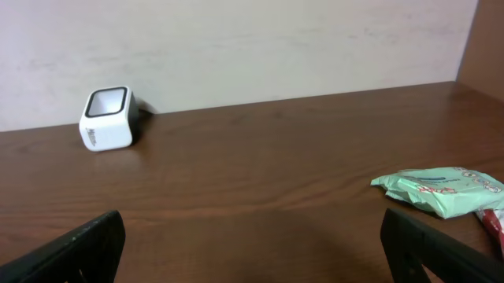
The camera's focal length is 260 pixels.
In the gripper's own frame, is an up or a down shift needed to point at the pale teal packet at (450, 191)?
Down.
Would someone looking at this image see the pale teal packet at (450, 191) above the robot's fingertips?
Yes.
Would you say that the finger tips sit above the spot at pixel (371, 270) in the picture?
Yes.
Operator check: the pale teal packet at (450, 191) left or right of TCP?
Right.
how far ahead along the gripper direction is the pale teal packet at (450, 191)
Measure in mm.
Around 161 millimetres.
